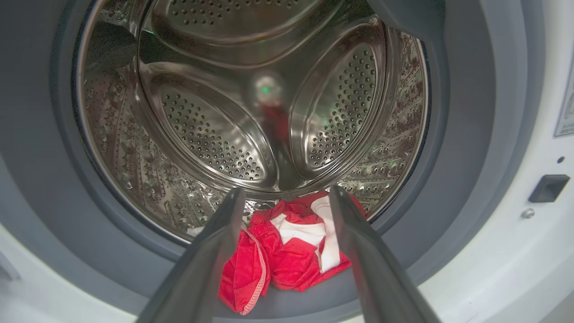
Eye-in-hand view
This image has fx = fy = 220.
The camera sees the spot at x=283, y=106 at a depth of 44.3 centimetres.
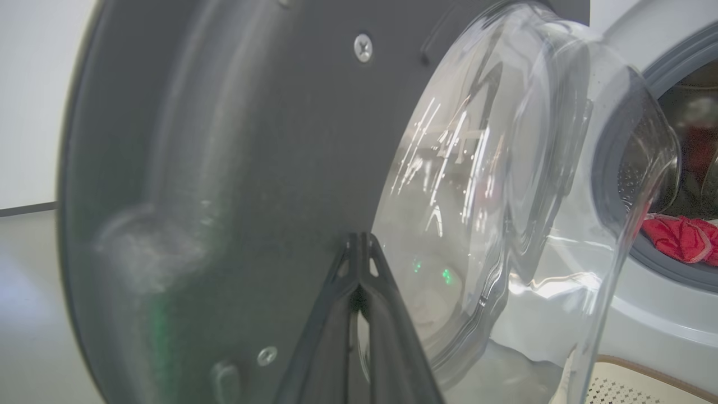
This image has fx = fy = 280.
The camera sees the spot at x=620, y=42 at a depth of 28.2 centimetres.
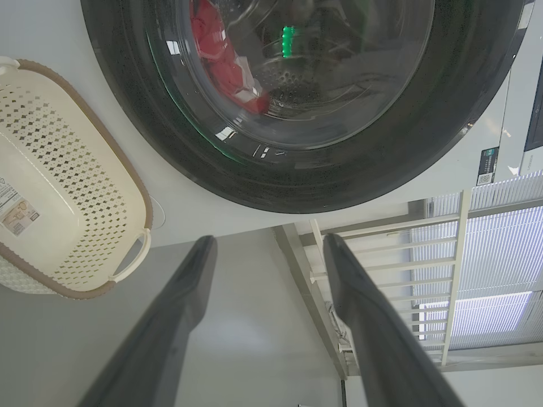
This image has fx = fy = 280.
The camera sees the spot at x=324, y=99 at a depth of 41.4 centimetres.
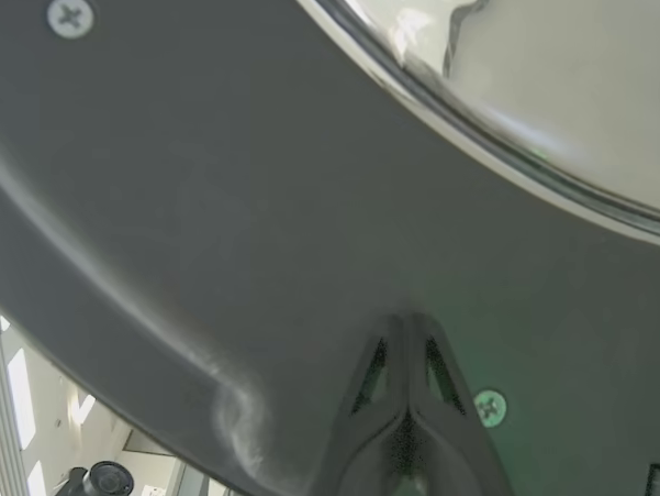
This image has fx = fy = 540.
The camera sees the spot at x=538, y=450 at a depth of 11.2 centimetres.
